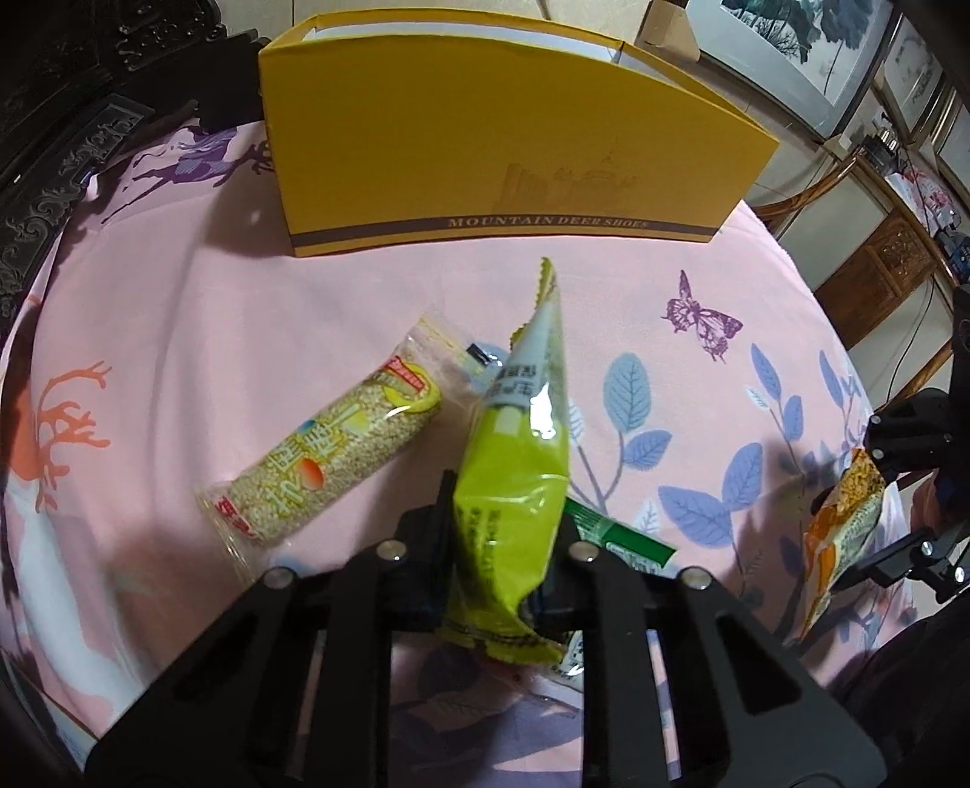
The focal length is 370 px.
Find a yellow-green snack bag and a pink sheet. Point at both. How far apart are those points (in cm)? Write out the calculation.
Yellow-green snack bag: pixel (513, 477), depth ≈ 8.1 cm
Pink sheet: pixel (187, 343), depth ≈ 14.6 cm
Gap in the image plane ≈ 16.6 cm
Depth gap = 14.6 − 8.1 = 6.5 cm
Total distance = √(gap in the image plane² + depth gap²) = √(16.6² + 6.5²) = 17.8 cm
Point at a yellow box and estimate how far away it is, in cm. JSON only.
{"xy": [412, 124], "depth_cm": 13.5}
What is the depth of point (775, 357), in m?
0.220
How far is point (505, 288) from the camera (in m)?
0.197
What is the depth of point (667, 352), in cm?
19.7
